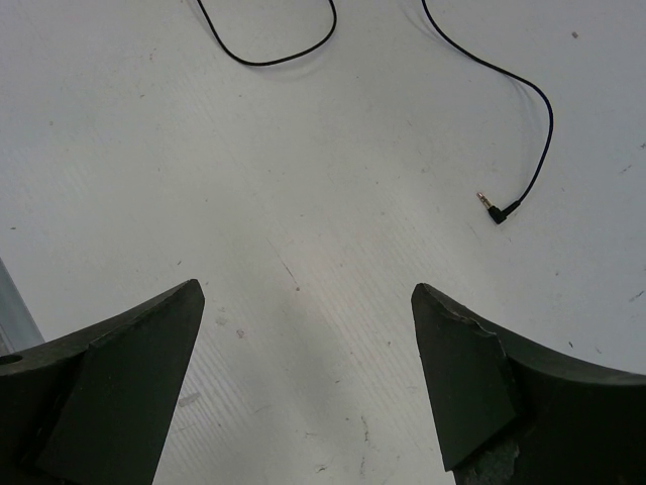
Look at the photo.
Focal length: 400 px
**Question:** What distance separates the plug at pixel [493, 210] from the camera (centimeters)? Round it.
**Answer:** 30

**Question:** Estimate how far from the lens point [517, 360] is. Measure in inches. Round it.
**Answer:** 3

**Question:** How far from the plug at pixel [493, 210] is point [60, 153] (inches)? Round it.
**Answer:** 13

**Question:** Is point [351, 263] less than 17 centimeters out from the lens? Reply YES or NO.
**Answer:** NO

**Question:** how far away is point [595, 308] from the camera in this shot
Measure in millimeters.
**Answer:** 291

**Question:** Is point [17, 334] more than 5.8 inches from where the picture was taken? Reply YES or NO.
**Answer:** YES

